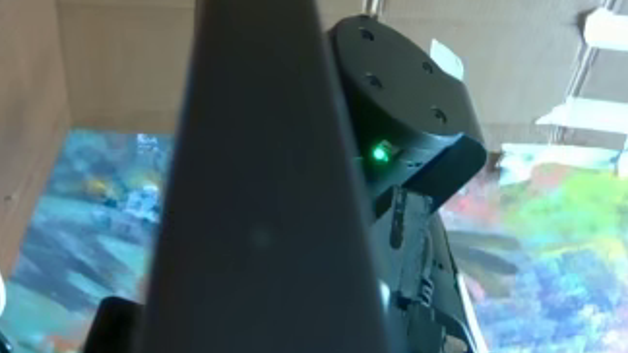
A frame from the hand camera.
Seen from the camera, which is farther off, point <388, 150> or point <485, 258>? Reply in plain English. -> Probably point <485, 258>.
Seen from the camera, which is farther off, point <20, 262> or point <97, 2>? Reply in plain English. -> Probably point <20, 262>.
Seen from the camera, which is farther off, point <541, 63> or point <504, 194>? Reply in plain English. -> Probably point <504, 194>.
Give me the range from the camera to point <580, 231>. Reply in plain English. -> It's roughly 1168 mm from the lens.
